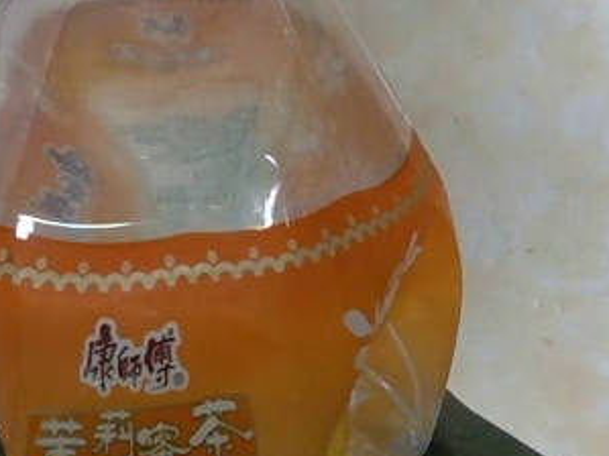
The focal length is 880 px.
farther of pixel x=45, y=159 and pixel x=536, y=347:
Pixel x=536, y=347
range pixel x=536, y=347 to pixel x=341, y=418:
22 cm
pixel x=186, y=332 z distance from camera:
8 cm
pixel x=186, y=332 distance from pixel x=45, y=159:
2 cm
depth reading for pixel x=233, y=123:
9 cm
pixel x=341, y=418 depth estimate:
9 cm
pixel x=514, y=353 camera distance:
30 cm
